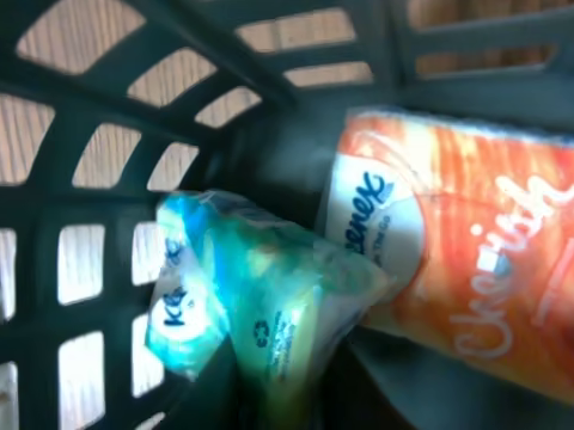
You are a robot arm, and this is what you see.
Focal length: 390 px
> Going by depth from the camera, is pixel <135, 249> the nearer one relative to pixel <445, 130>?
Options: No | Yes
No
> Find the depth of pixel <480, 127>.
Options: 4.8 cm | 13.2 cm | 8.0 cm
8.0 cm
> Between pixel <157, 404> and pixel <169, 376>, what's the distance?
0.8 cm.
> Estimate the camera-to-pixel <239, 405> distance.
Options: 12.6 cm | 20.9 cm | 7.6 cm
7.6 cm
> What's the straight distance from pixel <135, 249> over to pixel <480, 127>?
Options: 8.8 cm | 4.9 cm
8.8 cm
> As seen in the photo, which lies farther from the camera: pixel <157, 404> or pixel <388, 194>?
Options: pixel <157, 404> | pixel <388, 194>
pixel <157, 404>
